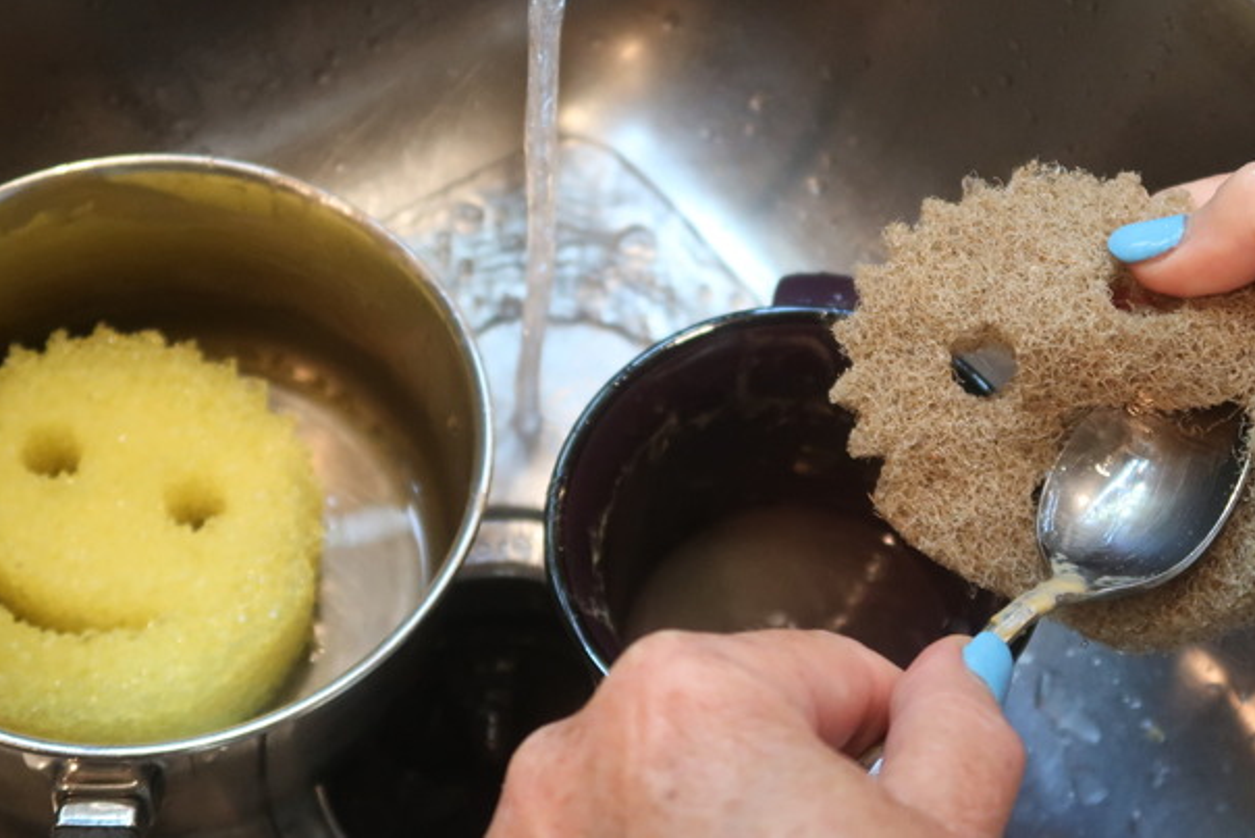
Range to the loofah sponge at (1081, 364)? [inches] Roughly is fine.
~15in.
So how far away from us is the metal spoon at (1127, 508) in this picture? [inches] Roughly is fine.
~16in.
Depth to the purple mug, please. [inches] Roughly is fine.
~19in.
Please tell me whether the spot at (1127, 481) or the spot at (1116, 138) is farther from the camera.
The spot at (1116, 138).
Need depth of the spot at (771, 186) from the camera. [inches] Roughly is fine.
~23in.
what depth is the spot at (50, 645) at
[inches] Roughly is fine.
~17in.
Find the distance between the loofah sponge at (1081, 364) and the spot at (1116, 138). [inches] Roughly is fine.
~6in.
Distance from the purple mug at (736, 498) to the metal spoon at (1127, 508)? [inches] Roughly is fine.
~4in.
